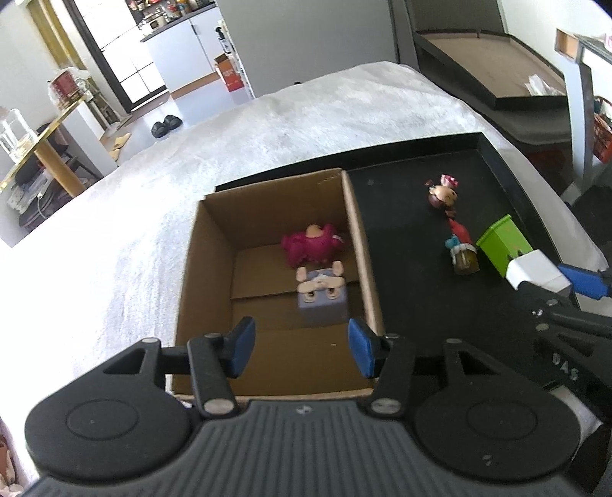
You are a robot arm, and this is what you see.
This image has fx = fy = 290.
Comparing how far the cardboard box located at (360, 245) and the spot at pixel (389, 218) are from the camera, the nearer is the cardboard box located at (360, 245).
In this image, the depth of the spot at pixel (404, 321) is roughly 25.1 cm.
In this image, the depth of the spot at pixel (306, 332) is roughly 26.0 cm.
